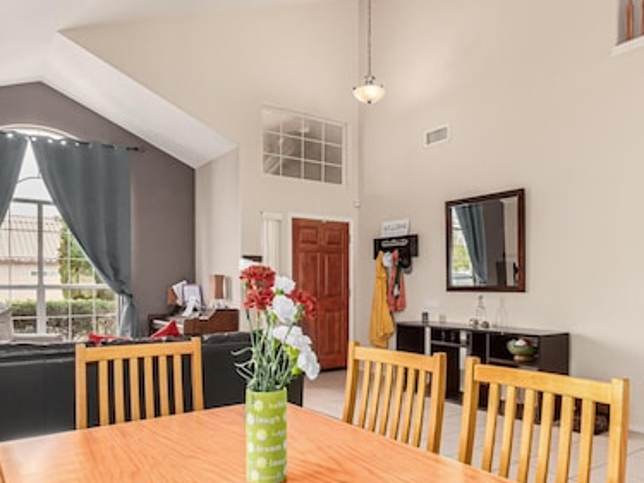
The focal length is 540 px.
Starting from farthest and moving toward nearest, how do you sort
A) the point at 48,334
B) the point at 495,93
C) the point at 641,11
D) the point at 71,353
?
the point at 48,334 → the point at 495,93 → the point at 641,11 → the point at 71,353

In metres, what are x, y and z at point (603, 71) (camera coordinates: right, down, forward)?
(2.31, -1.38, 4.42)

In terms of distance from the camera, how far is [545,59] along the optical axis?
490 centimetres

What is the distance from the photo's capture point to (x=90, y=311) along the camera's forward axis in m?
6.75

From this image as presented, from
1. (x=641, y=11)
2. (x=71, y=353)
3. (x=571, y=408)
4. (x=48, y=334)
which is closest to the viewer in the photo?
(x=571, y=408)

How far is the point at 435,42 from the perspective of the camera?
6.17 m

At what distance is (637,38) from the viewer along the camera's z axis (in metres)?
4.19

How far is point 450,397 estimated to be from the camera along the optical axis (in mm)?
5266

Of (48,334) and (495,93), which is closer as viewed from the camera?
(495,93)

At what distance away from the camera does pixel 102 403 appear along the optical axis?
1880mm

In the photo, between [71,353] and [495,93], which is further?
[495,93]

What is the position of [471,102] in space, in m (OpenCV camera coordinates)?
(1.55, -1.42, 5.62)

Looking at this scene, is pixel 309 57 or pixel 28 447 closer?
pixel 28 447

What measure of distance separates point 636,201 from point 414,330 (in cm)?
254

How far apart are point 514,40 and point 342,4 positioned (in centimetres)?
278

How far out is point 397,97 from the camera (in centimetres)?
667

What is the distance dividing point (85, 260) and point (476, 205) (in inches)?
186

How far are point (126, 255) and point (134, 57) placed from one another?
7.74 feet

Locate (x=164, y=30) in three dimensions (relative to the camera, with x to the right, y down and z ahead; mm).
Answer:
(-1636, -2184, 5933)

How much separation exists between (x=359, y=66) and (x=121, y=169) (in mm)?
3314

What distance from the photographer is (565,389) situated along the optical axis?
1.35m

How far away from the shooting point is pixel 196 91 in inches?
242

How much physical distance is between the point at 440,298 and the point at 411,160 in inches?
65.7
